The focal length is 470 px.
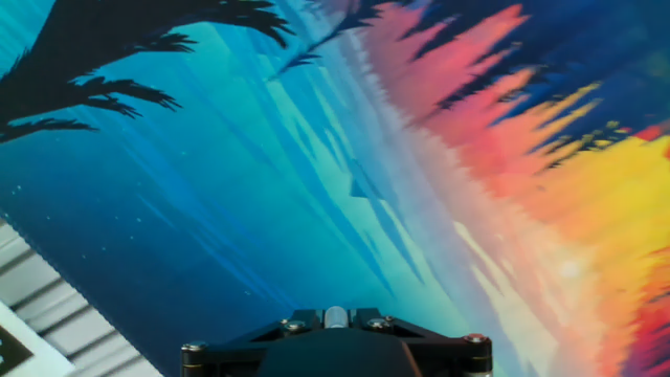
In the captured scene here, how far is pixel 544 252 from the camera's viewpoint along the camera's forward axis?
1.624 ft

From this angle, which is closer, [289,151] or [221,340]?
[289,151]

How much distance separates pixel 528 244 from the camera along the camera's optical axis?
1.610 feet

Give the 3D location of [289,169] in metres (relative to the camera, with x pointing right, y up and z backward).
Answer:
(-0.048, 0.025, -0.452)

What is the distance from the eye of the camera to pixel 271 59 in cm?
41.3

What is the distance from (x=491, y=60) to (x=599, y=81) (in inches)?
4.05

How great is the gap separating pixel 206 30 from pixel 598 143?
373 mm

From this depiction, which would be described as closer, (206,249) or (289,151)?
(289,151)

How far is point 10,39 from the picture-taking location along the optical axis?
39.9cm

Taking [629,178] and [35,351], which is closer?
[629,178]

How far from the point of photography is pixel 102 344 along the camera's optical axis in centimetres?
52.2

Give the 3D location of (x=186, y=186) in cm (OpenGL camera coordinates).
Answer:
(-14.6, 0.8, -45.6)

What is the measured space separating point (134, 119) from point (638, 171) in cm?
48.1

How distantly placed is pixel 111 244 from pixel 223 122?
17.4 cm

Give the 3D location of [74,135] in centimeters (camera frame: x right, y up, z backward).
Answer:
(-24.1, 5.4, -43.3)

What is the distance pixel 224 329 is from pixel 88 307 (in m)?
0.144

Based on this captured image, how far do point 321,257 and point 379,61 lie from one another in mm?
203

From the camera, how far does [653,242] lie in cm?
49.4

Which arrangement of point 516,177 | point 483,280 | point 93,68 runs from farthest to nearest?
point 483,280 → point 516,177 → point 93,68

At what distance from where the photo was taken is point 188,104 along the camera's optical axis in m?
0.425

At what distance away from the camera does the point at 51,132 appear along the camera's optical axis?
0.431 metres

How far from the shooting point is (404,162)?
17.84 inches

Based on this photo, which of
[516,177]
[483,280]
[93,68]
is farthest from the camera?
[483,280]
